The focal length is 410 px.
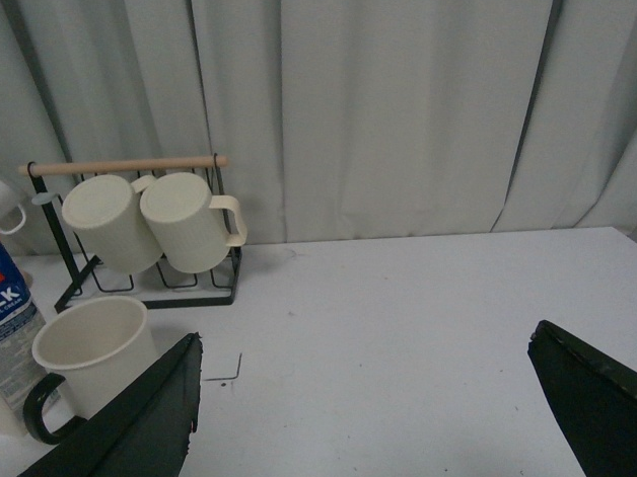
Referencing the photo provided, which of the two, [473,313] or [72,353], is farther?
[473,313]

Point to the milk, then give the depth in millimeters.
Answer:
[11, 347], 331 millimeters

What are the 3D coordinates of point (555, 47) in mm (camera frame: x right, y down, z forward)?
(283, -229, 482)

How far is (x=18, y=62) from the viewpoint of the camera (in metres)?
0.47

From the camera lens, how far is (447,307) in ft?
1.67

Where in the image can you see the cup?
[92, 353]

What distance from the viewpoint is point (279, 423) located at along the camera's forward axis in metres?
0.37

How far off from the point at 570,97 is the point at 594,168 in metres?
0.14

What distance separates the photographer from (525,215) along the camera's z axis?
640mm

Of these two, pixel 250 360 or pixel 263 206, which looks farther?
pixel 263 206

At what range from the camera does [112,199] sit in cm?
43.0

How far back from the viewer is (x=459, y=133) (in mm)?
544

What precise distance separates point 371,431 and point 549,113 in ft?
1.49

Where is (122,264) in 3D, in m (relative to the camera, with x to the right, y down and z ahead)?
(-0.229, 0.031, 0.468)

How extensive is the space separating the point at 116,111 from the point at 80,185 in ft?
0.40

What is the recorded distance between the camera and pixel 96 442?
0.212ft

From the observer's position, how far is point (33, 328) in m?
0.35

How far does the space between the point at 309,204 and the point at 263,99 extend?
16.7 cm

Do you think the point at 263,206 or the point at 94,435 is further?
the point at 263,206
